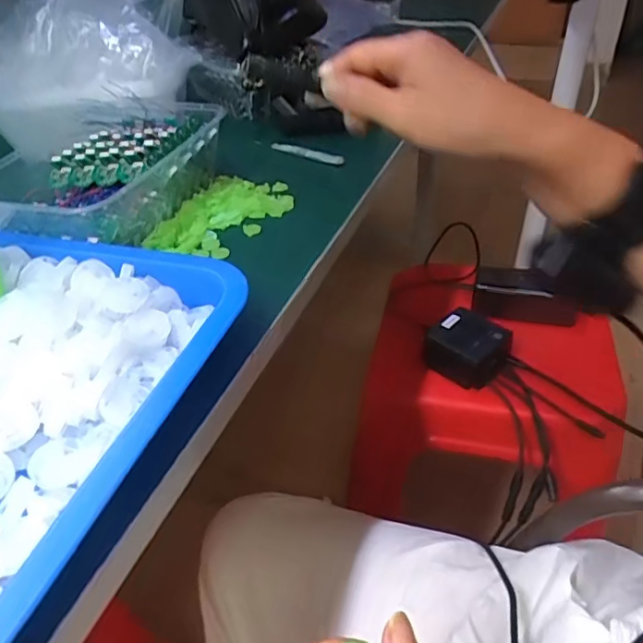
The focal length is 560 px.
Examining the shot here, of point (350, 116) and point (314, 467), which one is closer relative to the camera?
point (350, 116)

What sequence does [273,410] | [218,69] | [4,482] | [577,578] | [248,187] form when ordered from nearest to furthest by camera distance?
[4,482] → [577,578] → [248,187] → [218,69] → [273,410]

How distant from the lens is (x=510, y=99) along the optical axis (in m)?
0.301

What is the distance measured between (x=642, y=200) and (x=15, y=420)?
36.3cm

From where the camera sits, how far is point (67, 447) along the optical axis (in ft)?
0.891

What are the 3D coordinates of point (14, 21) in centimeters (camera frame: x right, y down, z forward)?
(-30.7, -29.9, 55.8)

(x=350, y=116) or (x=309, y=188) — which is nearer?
(x=350, y=116)

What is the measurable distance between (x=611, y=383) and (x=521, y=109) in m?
0.480

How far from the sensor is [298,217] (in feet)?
1.551

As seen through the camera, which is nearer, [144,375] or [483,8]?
[144,375]

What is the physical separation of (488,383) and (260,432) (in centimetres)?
68.9

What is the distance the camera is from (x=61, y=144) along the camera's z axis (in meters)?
0.567

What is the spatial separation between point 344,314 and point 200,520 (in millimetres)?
551

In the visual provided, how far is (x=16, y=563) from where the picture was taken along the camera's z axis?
220 millimetres

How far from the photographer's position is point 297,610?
0.454 metres

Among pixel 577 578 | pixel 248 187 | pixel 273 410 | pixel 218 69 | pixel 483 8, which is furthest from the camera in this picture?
pixel 273 410

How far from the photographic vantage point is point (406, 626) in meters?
0.251

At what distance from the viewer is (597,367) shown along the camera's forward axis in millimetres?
679

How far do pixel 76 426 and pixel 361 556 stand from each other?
0.283 meters

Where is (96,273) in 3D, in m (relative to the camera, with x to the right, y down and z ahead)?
(-0.139, -0.029, 0.346)

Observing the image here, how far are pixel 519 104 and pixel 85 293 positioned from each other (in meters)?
0.269

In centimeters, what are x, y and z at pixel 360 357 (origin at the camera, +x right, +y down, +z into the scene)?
(9.5, 8.8, 135.2)

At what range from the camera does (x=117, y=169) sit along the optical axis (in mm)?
446
